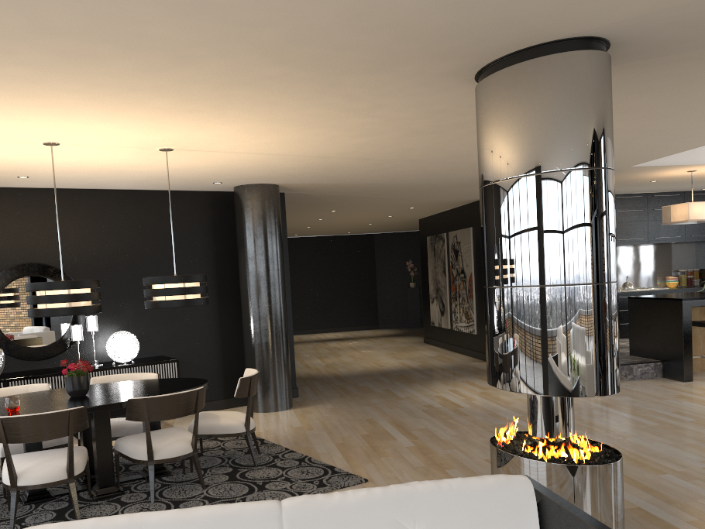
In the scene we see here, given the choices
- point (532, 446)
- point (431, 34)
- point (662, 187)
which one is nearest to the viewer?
point (431, 34)

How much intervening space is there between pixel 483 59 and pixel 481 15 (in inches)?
26.1

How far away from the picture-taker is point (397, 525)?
2418 millimetres

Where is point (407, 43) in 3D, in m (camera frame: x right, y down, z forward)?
(0.27, -1.10, 3.52)

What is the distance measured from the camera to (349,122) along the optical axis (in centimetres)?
522

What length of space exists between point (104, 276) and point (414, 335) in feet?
33.8

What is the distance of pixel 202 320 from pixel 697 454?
5.56 meters

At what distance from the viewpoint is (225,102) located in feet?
14.5

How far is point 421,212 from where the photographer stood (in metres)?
13.5

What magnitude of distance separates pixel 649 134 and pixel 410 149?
2194 millimetres

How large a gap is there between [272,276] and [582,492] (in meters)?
5.23

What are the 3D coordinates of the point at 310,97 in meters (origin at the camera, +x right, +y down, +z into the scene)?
(-0.27, -1.05, 4.42)

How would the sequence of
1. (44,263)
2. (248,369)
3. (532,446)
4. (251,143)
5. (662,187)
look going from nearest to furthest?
(532,446)
(251,143)
(248,369)
(44,263)
(662,187)

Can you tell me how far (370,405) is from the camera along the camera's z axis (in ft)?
27.0

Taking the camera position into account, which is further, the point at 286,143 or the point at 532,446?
the point at 286,143

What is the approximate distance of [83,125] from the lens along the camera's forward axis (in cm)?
481

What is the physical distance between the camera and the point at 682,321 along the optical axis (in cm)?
868

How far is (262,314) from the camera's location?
8.13 meters

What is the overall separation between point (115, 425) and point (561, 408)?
3.75 metres

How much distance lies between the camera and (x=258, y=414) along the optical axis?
26.3 ft

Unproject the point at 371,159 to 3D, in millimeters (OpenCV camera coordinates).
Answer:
(187, -1040, 6912)
